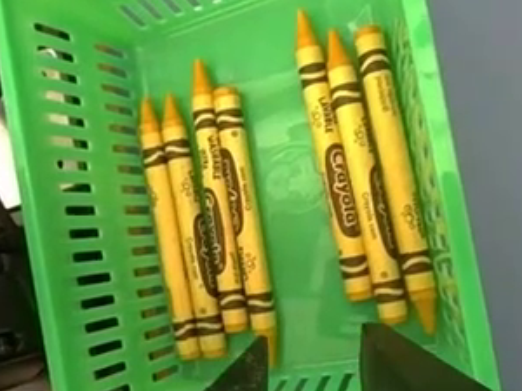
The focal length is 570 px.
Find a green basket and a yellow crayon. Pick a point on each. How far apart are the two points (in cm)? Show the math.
Green basket: pixel (115, 6), depth: about 18.0 cm
Yellow crayon: pixel (308, 53), depth: about 17.3 cm
Gap in the image plane: about 6.4 cm
Depth gap = 18.0 - 17.3 = 0.7 cm
Straight-line distance = sqrt(gap in the image plane^2 + depth gap^2) = sqrt(6.4^2 + 0.7^2) = 6.4 cm
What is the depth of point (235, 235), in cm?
18.4
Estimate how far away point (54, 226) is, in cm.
16.2
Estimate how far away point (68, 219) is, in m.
0.167
